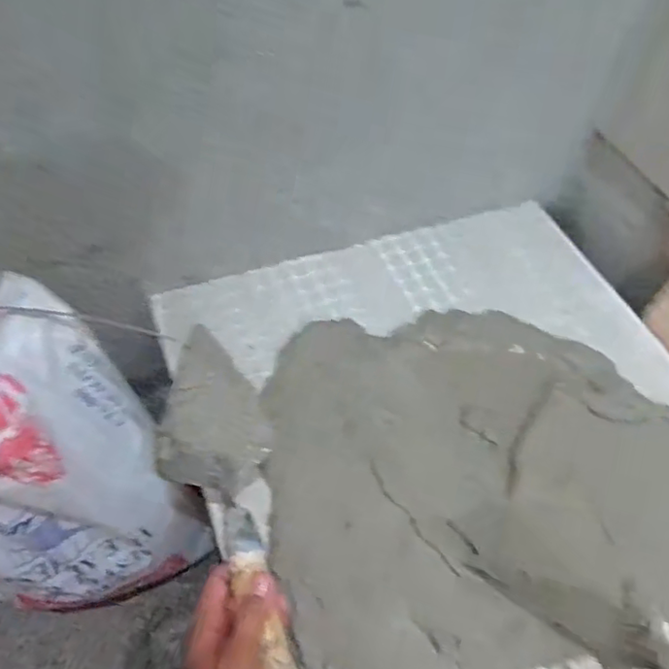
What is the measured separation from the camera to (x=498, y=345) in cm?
78.6

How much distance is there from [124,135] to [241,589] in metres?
0.507

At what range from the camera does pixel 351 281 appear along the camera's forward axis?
2.792ft

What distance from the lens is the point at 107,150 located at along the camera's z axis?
0.689 metres

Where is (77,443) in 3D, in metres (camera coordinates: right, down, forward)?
(-0.257, 0.109, 0.600)

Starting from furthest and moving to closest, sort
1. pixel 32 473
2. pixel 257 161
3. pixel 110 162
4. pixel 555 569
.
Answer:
pixel 257 161 → pixel 110 162 → pixel 555 569 → pixel 32 473

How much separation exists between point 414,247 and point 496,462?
34.9 cm

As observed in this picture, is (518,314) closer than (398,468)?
No

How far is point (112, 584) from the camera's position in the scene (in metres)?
0.678

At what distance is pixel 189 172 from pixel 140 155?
0.070 m

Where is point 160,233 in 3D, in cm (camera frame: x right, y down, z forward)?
(-22.5, -13.0, 78.6)

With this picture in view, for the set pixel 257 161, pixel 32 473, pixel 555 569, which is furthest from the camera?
pixel 257 161

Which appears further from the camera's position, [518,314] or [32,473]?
[518,314]

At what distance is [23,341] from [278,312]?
0.332 meters

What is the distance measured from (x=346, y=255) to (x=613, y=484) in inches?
17.73

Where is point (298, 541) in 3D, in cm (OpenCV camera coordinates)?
(-3.7, 20.9, 61.1)

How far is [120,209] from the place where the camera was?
0.733m

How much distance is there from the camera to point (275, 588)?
1.633 ft

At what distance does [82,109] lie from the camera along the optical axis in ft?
2.119

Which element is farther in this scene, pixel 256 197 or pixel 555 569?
pixel 256 197

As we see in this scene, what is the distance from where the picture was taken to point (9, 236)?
676 mm

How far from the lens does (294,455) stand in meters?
0.632

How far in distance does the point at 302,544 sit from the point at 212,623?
145 millimetres
